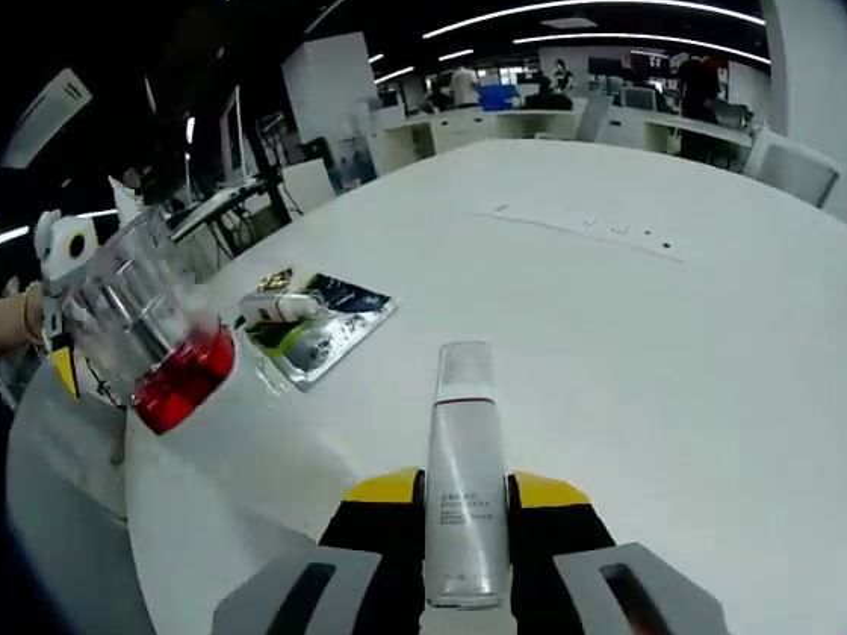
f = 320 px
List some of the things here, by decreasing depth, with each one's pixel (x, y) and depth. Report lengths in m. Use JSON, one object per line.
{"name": "white office chair", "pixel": [309, 185], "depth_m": 1.774}
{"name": "white office chair", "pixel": [593, 118], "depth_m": 1.510}
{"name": "computer monitor", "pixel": [233, 148], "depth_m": 0.535}
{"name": "white desk", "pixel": [210, 209], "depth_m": 0.521}
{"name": "small white tube", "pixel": [254, 307], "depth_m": 0.295}
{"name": "silver foil packet", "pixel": [304, 351], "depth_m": 0.256}
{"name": "small white tube", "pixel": [466, 534], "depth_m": 0.084}

